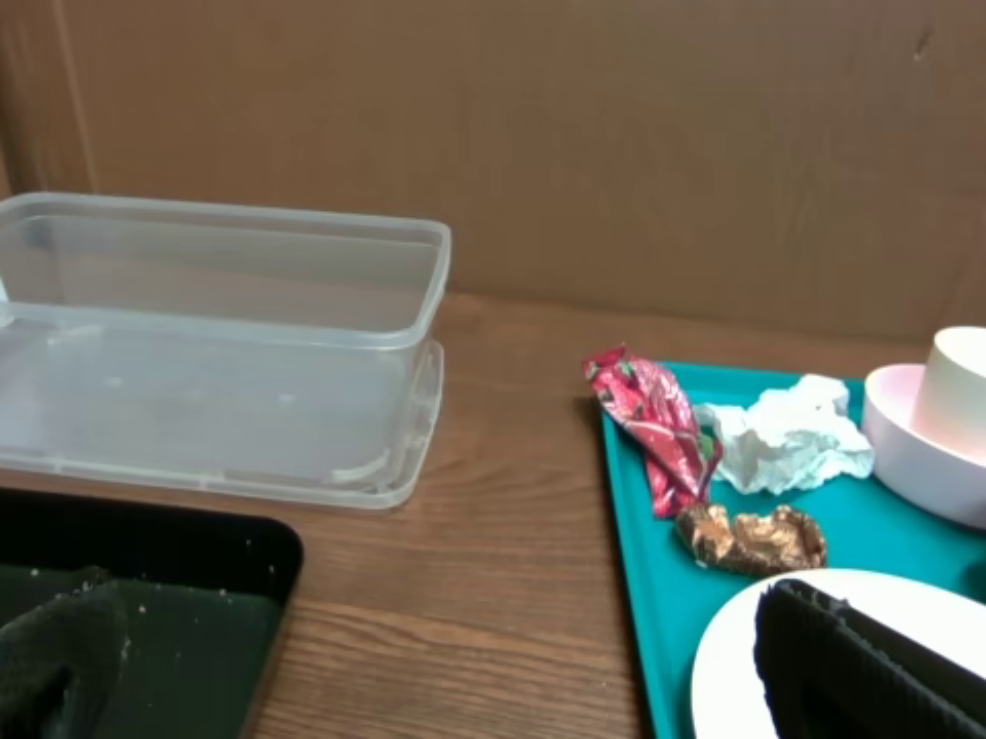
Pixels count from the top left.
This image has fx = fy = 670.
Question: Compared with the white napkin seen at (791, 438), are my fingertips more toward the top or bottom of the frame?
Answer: Bottom.

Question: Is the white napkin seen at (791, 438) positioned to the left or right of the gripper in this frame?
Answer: Right.

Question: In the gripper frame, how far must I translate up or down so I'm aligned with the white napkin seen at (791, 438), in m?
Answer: 0.12 m down.

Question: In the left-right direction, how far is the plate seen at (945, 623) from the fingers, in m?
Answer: 0.21 m right.

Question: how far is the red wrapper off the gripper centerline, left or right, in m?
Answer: 0.12 m right.

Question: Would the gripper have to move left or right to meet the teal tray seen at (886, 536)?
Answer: Right.

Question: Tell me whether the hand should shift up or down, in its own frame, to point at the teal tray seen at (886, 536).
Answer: Down.

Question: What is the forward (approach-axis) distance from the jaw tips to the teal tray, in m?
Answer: 0.21 m.

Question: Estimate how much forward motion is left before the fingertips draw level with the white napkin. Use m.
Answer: 0.24 m.

